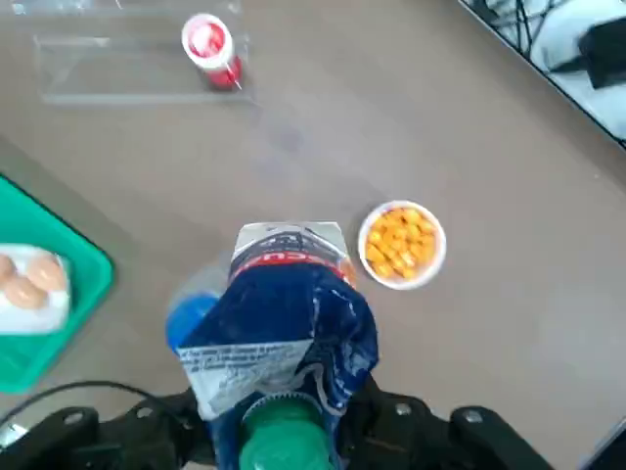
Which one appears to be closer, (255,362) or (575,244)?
(255,362)

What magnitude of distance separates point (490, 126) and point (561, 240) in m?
0.209

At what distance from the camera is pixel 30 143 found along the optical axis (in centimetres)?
54.4

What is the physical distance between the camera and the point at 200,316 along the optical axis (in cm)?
32.3

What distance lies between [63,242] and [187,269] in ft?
0.605

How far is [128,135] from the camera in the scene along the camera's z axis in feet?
1.793

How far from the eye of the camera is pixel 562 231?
579 mm

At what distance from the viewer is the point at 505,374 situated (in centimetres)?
60.4

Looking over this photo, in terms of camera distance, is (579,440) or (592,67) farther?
(579,440)

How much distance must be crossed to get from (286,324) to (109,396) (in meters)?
0.630

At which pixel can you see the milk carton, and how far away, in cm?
(284, 323), 9.6 cm

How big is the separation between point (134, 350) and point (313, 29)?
54.9 centimetres

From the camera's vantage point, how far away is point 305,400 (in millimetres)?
106

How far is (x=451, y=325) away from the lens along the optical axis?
0.592 m

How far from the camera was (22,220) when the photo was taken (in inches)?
21.62

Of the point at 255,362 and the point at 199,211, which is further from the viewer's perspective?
the point at 199,211

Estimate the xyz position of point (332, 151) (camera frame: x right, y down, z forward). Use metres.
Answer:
(0.024, -0.129, 0.557)

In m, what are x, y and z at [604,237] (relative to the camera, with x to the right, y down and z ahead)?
(0.448, -0.003, 0.581)
